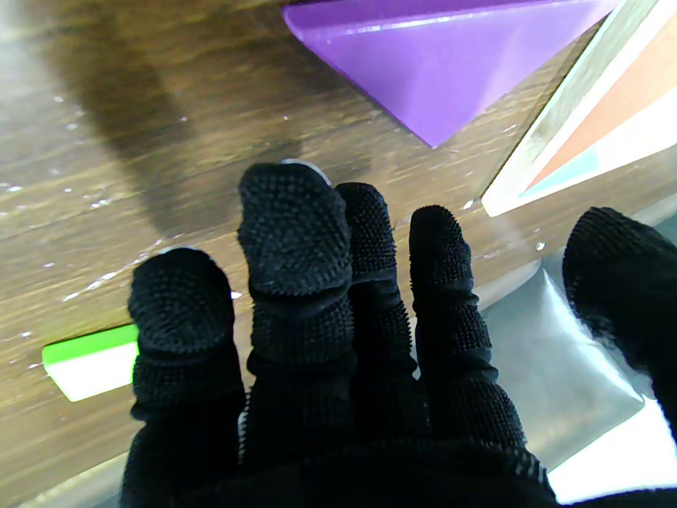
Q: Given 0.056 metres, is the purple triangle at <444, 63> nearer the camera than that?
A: No
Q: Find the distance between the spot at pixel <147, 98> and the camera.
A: 7.7 centimetres, roughly.
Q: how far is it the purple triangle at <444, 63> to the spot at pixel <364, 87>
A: Roughly 2.1 centimetres in a straight line.
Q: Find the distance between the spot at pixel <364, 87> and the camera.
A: That's 8.8 centimetres.
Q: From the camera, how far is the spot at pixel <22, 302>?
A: The camera is 11.7 centimetres from the spot at pixel <22, 302>.
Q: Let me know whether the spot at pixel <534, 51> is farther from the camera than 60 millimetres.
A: Yes
